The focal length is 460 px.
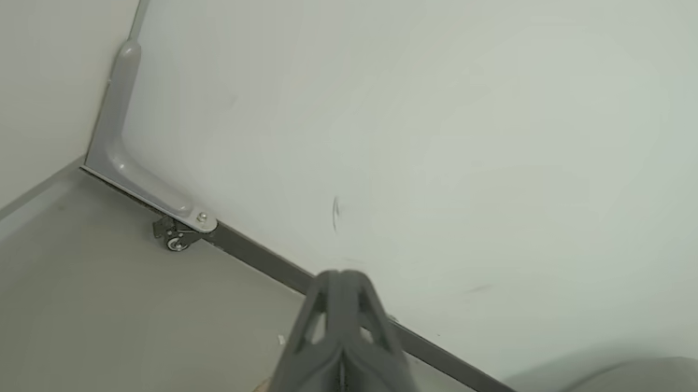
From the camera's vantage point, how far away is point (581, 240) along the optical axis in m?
0.648

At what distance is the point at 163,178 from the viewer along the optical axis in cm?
71.0

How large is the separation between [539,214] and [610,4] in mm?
272

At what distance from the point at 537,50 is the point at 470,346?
496mm

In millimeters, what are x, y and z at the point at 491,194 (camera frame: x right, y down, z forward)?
(196, -1, 638)

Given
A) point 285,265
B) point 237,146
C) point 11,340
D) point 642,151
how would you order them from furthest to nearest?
point 285,265 > point 237,146 > point 642,151 > point 11,340

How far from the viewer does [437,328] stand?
0.779 meters

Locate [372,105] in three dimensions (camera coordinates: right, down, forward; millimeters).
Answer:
(30, -116, 602)

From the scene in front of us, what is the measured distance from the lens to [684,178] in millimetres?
580

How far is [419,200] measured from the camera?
661 mm

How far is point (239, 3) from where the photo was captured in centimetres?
56.3

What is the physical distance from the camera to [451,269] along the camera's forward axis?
0.712 m

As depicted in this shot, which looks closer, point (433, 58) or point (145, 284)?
point (433, 58)

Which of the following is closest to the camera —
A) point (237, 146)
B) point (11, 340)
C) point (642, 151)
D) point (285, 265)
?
point (11, 340)

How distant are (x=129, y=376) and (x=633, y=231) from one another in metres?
0.678

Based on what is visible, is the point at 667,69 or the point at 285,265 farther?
the point at 285,265

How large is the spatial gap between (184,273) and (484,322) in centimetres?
48.4

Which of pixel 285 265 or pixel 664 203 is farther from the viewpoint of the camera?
pixel 285 265

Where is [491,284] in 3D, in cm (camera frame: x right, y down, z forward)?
(22.2, 13.9, 71.4)

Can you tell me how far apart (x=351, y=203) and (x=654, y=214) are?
41.2cm

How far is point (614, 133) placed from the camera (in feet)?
1.865

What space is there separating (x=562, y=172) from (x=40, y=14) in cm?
59.4

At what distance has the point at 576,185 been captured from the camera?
0.610m
